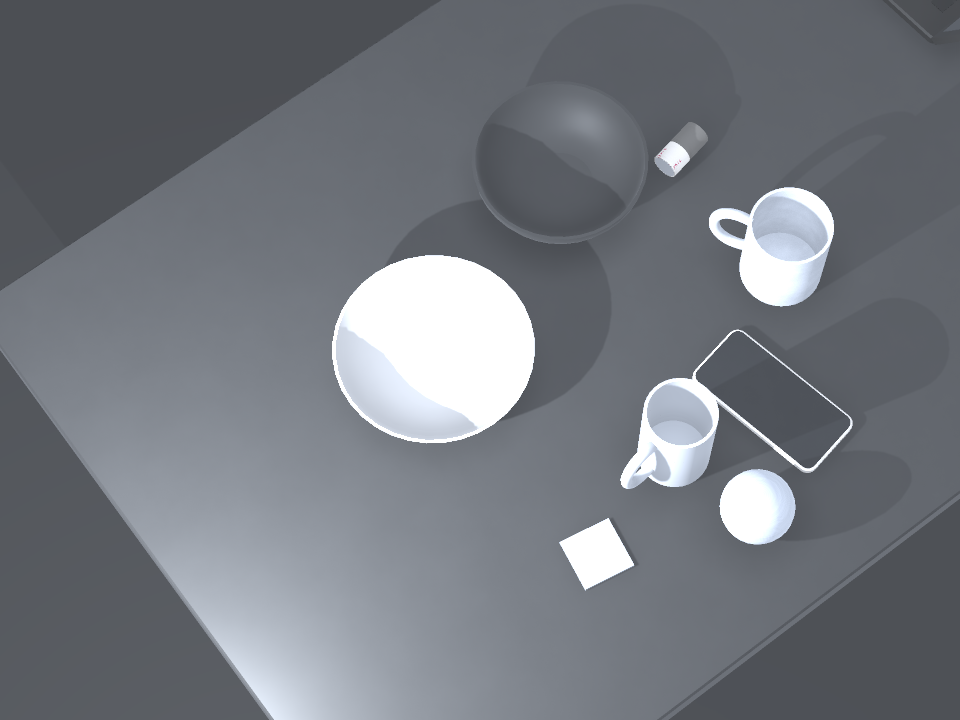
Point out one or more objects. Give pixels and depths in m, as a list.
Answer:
- mug [780, 244]: 2.210 m

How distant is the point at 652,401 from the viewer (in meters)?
2.069

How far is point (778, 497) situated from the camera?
2055mm

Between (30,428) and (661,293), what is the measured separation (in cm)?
108.1

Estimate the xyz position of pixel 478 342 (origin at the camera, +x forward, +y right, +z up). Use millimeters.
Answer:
(2175, -1, 16)

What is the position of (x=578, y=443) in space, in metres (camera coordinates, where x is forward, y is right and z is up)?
(2.143, 0.090, -0.076)

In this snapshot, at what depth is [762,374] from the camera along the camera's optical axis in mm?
2157

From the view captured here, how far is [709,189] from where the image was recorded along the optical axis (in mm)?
2237

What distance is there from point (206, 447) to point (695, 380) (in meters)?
0.453

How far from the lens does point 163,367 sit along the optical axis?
7.142 feet

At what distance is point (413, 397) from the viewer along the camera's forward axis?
2158 mm

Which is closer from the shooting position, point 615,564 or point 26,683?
point 615,564

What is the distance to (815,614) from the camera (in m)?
2.867

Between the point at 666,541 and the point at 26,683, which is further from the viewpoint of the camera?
the point at 26,683

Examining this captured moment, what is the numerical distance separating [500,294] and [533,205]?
0.121 meters

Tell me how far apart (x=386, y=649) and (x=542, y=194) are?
0.465 meters

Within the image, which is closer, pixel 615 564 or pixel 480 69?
pixel 615 564

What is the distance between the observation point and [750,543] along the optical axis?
208.0 cm
